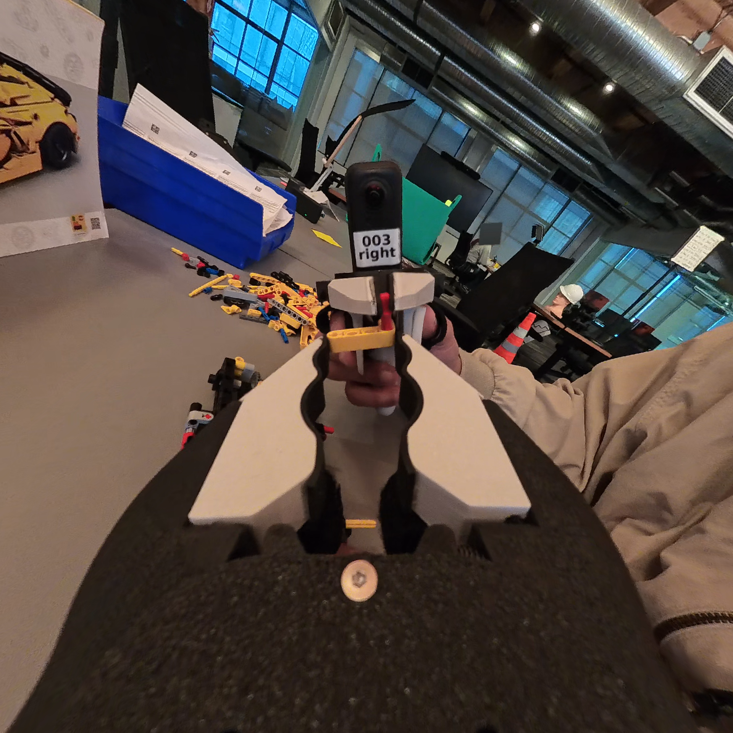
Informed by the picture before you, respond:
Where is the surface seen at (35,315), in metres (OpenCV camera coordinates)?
(-0.250, -0.039, 0.233)

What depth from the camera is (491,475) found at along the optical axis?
72 mm

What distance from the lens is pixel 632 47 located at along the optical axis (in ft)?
8.100

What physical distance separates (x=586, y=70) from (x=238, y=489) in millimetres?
5700

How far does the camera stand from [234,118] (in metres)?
4.327

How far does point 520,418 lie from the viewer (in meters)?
0.353

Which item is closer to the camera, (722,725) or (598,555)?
(598,555)

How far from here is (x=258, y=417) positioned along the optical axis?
0.087 metres

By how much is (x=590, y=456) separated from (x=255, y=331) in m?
0.408

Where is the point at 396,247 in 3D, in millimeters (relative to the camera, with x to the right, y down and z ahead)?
(25, -102, 265)

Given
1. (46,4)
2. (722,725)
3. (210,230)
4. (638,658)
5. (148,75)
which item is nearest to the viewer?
(638,658)

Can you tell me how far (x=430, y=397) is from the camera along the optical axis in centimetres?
9.5

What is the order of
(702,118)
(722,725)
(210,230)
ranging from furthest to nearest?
(702,118), (210,230), (722,725)

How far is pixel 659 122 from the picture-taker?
12.187 ft

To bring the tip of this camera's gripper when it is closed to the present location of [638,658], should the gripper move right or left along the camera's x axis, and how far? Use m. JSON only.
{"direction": "right", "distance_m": 0.040}

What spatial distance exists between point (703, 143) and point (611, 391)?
14.340 feet

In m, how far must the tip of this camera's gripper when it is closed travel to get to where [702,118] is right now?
4.380

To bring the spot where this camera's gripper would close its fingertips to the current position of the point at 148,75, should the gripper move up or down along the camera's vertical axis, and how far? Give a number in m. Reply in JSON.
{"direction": "up", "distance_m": 0.895}

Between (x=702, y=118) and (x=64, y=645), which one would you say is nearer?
(x=64, y=645)

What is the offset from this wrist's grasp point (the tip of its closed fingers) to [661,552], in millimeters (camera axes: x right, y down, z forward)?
(246, 169, 104)

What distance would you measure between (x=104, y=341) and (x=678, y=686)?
1.565ft

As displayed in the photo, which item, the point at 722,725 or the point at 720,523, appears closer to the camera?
the point at 722,725

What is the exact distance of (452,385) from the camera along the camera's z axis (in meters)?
0.100

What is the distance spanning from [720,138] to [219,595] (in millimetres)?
4634

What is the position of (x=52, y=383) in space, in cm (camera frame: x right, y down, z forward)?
(-20.4, 1.1, 20.0)

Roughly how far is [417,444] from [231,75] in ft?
22.340

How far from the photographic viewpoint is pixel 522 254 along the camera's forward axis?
4.494 feet
